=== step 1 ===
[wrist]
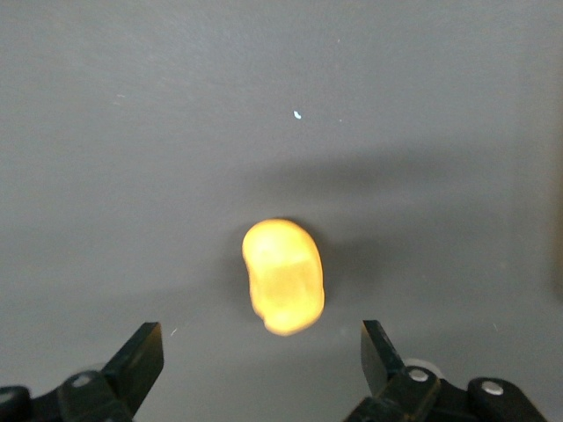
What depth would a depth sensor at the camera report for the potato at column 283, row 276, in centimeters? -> Measured from the camera, the potato at column 283, row 276 is 26.1cm away.
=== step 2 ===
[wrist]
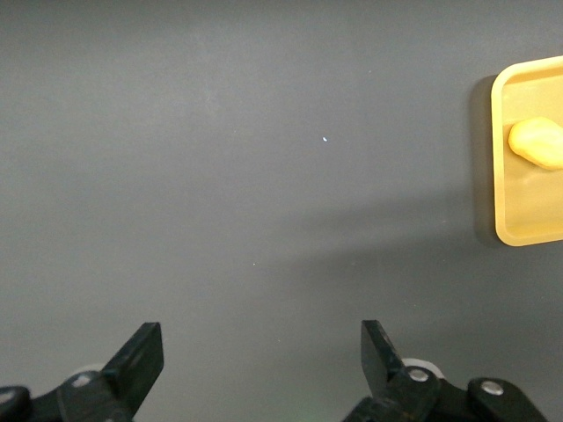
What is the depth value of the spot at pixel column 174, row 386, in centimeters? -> The distance from the camera to the spot at pixel column 174, row 386 is 61.0cm.
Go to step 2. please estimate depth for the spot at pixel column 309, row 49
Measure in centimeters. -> The camera sees the spot at pixel column 309, row 49 at a depth of 48.5cm.
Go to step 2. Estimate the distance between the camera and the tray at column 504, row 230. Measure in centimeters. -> The camera sees the tray at column 504, row 230 at a depth of 51.2cm.
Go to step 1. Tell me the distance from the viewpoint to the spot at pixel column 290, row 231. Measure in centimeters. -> By my estimate, the spot at pixel column 290, row 231 is 26.7cm from the camera.
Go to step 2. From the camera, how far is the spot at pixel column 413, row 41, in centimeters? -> The spot at pixel column 413, row 41 lies at roughly 48.2cm from the camera.
